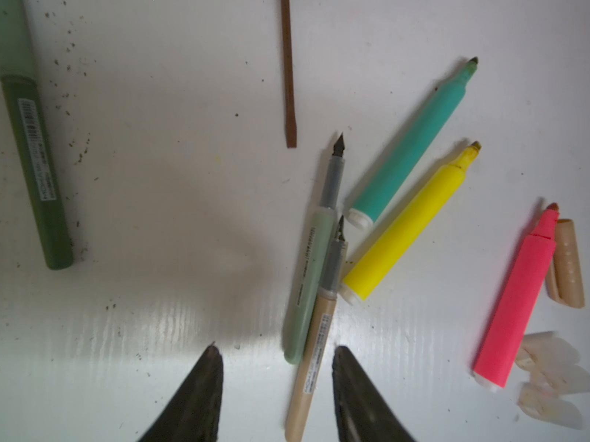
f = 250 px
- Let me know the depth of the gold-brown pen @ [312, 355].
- It's about 0.136 m away.
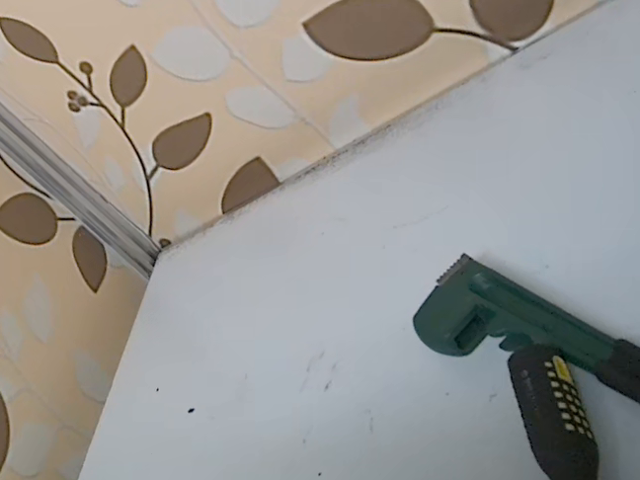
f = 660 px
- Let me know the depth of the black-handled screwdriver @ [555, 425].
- It's about 0.372 m away.
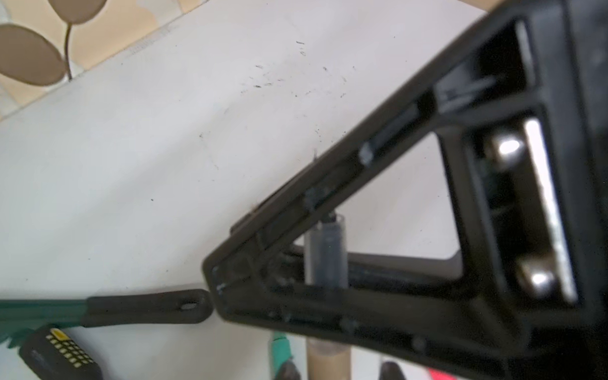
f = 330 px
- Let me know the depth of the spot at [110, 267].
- It's about 0.330 m away.
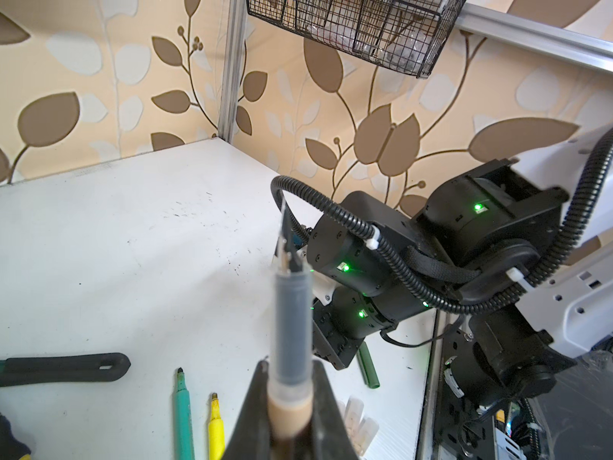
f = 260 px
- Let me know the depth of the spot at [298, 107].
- It's about 0.686 m away.
